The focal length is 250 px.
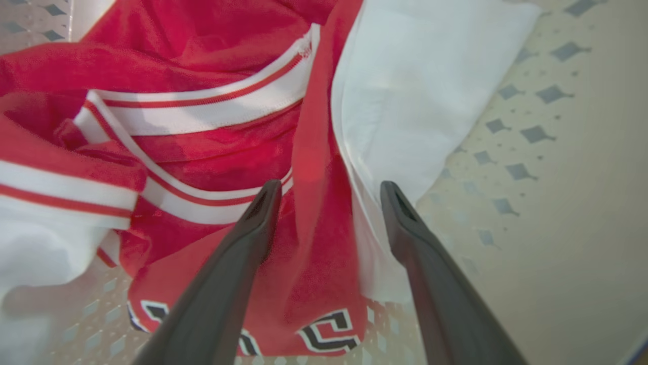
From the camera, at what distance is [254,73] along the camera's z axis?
0.473ft

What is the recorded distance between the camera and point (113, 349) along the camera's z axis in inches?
4.57

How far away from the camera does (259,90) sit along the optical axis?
0.466ft

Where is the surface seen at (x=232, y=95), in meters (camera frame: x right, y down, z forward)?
(-0.052, -0.045, 0.141)

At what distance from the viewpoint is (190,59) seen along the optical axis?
13.8 cm

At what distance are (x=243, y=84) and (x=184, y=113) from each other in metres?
0.037

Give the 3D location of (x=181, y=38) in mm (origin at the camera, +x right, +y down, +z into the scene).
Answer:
(-81, -77, 138)

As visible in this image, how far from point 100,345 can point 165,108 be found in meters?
0.126

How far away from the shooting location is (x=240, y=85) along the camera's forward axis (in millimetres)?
142

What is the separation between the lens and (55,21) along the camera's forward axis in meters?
0.108

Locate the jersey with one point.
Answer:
[213, 152]

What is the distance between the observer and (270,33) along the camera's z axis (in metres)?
0.142

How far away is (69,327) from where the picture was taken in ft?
0.368
